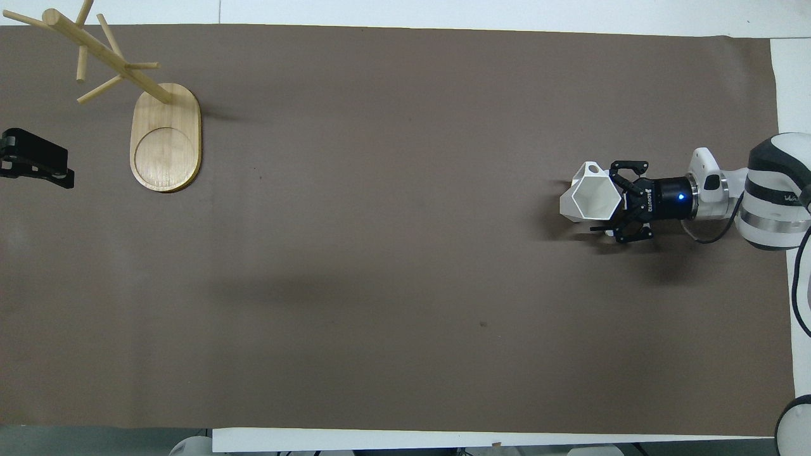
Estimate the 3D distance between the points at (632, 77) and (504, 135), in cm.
29.1
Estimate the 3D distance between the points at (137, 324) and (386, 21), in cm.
77.2
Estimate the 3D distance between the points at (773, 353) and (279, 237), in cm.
98.8
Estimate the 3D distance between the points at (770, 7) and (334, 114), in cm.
92.8
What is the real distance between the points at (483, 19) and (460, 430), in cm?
82.0
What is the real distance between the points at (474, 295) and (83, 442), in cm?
162.7
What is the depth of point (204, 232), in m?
0.842
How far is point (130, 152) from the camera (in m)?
0.852
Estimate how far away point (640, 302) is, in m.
0.842
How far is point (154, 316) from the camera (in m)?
0.827
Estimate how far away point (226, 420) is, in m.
0.814
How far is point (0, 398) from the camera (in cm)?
81.1
